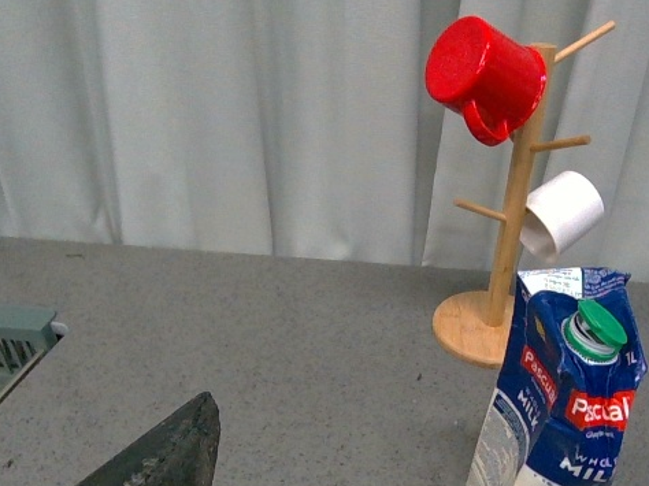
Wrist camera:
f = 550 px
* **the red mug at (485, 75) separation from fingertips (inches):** 13.8
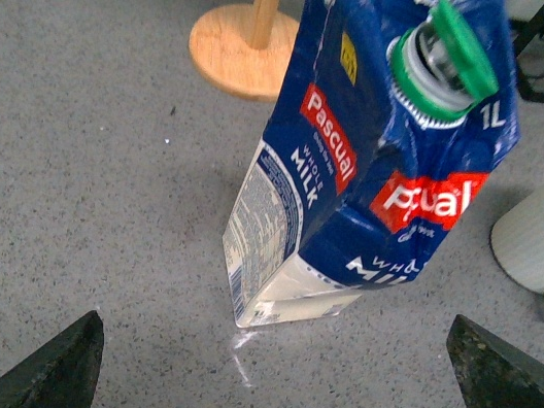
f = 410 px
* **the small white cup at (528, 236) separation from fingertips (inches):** 11.3
